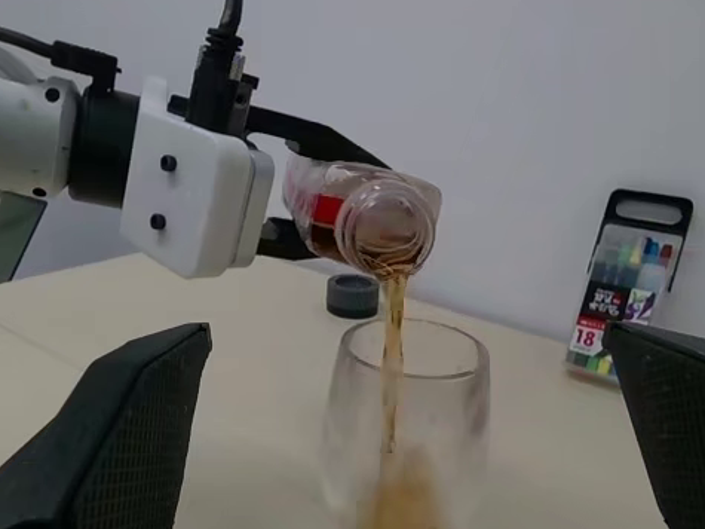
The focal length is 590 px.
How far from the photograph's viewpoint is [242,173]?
195 millimetres

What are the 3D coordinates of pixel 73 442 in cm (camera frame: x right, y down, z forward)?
(-3.0, 1.9, 6.2)

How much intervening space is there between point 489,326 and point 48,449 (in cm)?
64.8

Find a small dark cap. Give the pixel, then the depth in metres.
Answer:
[352,296], 0.666 metres

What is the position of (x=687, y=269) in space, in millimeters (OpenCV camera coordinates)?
(336, 6, 582)

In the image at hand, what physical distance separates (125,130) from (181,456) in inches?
6.62

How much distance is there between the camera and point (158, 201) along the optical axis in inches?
8.03

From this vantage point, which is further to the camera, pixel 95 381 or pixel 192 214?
pixel 192 214

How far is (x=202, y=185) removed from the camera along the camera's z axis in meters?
0.192

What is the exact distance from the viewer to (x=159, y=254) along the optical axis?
0.676 ft

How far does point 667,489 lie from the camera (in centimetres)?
8.2

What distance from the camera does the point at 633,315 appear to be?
0.552m

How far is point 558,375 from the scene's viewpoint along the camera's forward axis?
57.8 cm

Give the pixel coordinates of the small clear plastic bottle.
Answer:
[365, 217]

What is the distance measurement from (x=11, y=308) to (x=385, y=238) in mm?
570

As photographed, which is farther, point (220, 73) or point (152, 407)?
point (220, 73)

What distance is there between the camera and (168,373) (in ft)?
0.261

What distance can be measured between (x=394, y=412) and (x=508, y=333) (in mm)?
488
